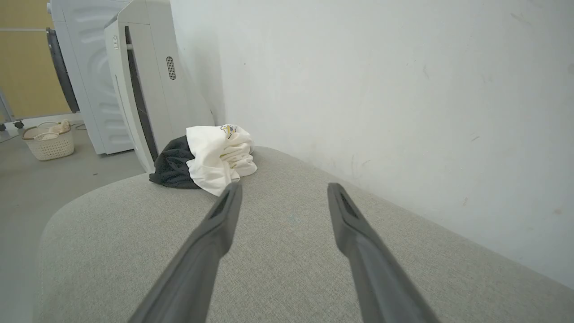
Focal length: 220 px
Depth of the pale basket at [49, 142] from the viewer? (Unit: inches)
54.8 inches

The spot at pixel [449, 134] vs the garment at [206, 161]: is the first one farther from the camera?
Yep

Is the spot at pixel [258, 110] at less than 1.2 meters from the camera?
Yep

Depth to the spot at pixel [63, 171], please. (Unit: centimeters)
130.6 centimeters

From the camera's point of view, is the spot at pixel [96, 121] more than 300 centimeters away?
Nope

